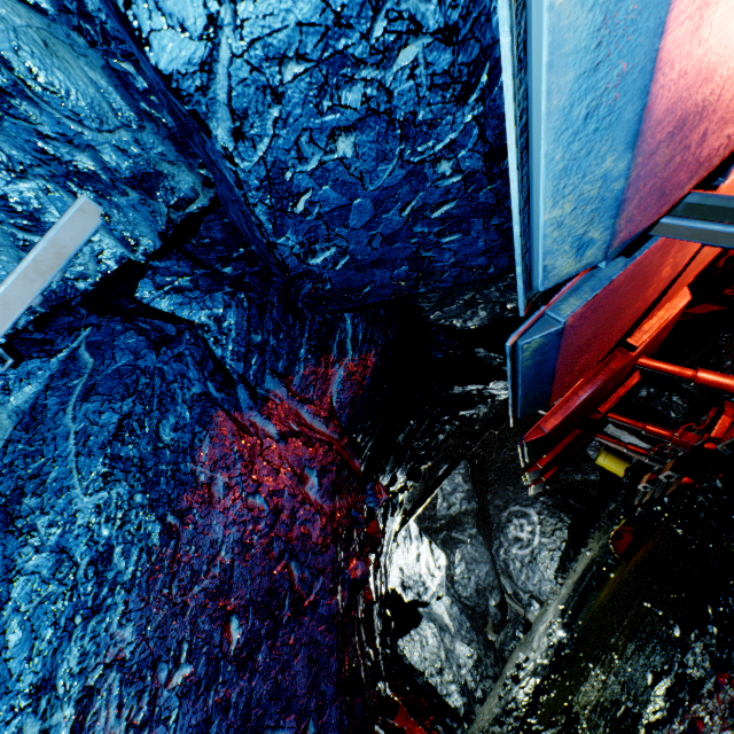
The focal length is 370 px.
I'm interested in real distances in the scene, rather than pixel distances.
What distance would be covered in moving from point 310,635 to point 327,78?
2.33 meters

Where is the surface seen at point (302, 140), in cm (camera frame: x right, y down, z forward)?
(-18, -62, 100)

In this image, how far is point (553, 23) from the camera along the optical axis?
0.83 m

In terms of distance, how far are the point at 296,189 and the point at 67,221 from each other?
3.70 ft

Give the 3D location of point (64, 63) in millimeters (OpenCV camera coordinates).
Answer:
(-1092, -1096, 1326)

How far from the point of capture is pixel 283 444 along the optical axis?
6.86 ft

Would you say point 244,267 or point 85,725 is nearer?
point 85,725

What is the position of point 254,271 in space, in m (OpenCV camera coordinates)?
(-0.65, -0.55, 2.11)

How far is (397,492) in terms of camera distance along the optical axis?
5137 mm

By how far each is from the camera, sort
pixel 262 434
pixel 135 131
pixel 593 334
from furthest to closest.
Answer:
1. pixel 593 334
2. pixel 262 434
3. pixel 135 131

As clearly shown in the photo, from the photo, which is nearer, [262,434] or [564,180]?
[564,180]

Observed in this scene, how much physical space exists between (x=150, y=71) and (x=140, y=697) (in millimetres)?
1971

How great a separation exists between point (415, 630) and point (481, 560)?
4.23 meters

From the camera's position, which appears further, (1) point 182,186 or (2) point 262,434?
(2) point 262,434

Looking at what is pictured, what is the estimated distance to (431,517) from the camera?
1631 centimetres

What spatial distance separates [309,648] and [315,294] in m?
1.78

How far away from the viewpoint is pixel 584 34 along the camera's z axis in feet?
2.83

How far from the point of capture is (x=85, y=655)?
1237mm

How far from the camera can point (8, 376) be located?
5.16 feet

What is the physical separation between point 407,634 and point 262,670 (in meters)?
12.4

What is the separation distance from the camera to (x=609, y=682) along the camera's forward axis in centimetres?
529

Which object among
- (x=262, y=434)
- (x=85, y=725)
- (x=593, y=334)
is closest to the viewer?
(x=85, y=725)

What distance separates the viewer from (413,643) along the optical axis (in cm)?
1151
